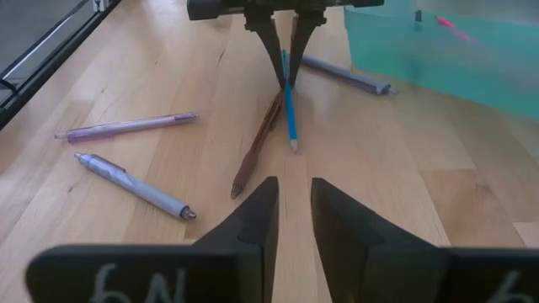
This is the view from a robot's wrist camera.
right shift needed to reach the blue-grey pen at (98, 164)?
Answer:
No
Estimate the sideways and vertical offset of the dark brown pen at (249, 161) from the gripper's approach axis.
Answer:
Left by 0.028 metres, down by 0.038 metres
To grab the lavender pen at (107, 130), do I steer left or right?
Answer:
Left
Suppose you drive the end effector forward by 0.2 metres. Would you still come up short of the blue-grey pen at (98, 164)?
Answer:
No
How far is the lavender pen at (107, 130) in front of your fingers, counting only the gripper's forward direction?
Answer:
0.171 metres
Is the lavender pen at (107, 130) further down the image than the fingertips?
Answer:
No
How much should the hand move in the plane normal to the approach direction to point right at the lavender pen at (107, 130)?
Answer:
Left by 0.176 metres, down by 0.022 metres
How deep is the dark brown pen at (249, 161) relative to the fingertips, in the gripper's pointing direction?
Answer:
0.127 metres
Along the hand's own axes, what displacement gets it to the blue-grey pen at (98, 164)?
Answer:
Left by 0.164 metres, down by 0.041 metres, forward by 0.127 metres
